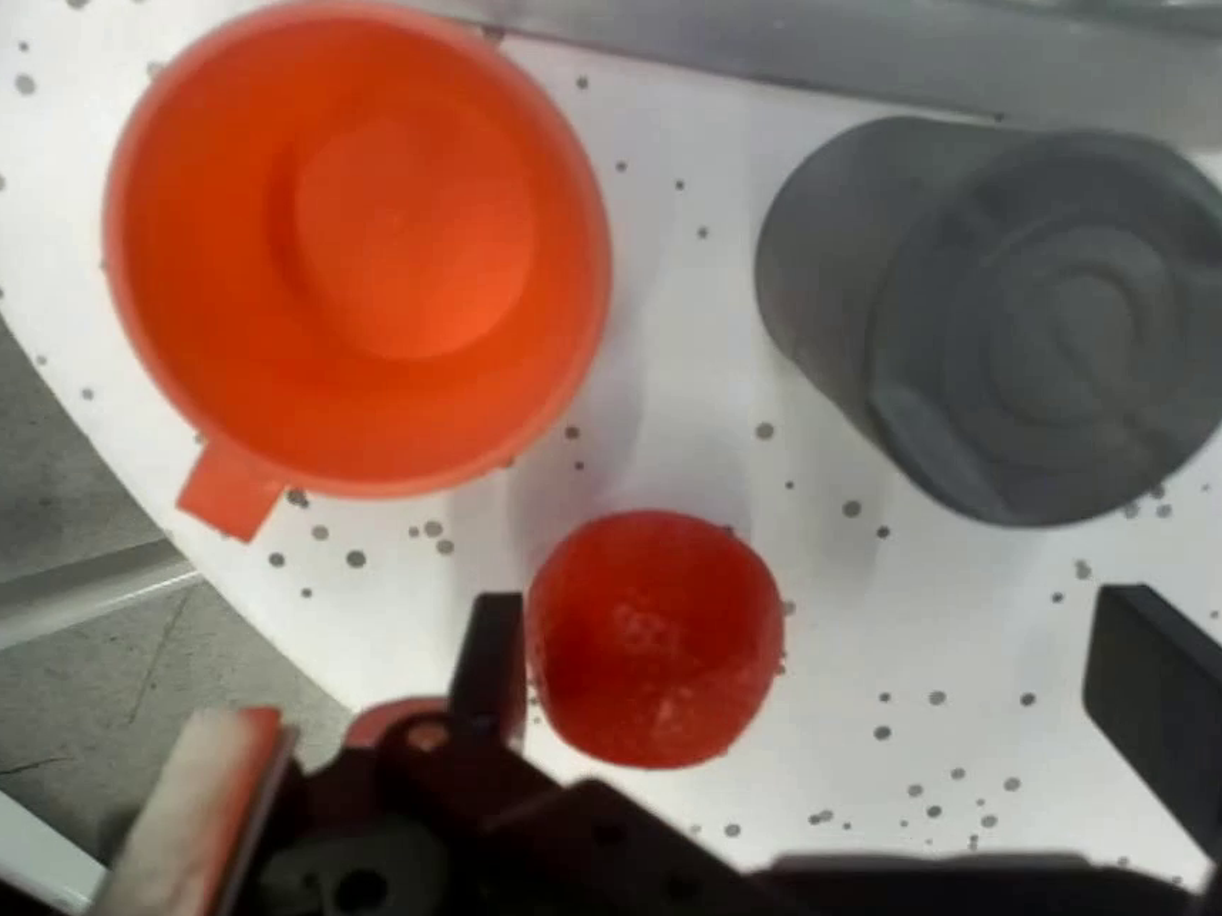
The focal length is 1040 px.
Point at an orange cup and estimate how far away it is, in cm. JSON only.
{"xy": [361, 238], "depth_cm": 15.6}
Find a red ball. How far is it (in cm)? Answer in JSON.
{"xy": [653, 594], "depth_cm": 15.1}
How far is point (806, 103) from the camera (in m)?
0.158
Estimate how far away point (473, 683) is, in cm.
12.3
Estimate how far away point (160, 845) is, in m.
0.092
